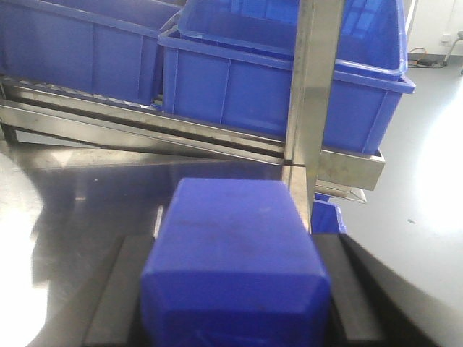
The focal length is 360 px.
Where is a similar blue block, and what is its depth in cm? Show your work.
Position in the image: (235, 276)
Edges: (147, 262), (321, 262)
Size in the image = 321 - 147 = 174 px
True size ~ 3.9 cm
Depth = focal length * true size / size in the image = 360 * 3.9 / 174 = 8.1 cm
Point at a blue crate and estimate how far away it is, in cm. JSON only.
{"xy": [90, 46], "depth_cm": 72.9}
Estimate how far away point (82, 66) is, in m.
0.75
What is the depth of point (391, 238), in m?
1.57
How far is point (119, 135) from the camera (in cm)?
69.6
